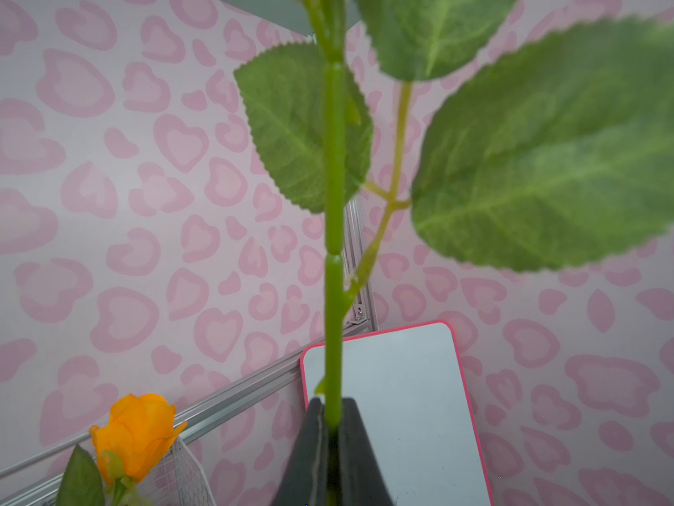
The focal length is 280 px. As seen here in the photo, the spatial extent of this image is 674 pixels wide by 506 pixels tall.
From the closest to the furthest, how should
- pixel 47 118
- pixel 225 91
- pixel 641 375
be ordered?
pixel 47 118 → pixel 641 375 → pixel 225 91

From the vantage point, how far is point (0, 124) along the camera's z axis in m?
0.285

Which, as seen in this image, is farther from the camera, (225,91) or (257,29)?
(257,29)

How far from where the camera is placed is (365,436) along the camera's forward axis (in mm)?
74

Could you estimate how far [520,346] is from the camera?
452mm

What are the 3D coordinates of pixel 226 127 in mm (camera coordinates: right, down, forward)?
(-180, -191, 454)

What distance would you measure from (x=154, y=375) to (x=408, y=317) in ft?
1.437

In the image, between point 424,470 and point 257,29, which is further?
point 257,29

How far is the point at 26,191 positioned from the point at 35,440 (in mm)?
242

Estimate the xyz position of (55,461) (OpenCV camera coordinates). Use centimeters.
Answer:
(-29.7, 20.6, 29.2)

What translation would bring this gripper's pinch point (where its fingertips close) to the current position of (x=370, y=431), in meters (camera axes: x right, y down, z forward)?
(0.054, 0.219, 0.360)

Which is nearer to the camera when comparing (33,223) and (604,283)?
(33,223)

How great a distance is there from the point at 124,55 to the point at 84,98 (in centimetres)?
7.8

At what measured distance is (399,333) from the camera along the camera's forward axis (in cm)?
49.6

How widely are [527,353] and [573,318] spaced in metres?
0.083

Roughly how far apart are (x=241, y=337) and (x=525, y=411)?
470 mm

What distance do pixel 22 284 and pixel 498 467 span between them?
72.3 cm

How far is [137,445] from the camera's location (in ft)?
0.748

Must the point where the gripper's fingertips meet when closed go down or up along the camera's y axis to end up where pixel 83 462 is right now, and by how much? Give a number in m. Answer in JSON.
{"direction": "down", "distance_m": 0.089}

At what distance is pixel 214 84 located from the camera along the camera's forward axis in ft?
1.459

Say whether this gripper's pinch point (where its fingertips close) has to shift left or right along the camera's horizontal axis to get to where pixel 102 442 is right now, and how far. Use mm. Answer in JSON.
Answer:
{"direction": "left", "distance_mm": 184}

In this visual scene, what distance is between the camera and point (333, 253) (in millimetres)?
73

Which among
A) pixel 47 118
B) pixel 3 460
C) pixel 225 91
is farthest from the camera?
pixel 225 91

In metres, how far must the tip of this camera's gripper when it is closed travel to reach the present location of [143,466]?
0.237

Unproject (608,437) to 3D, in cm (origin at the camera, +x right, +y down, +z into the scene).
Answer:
(37.3, 23.8, 39.5)

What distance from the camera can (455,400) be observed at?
48.9 cm

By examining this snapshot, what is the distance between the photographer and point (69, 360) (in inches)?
12.07
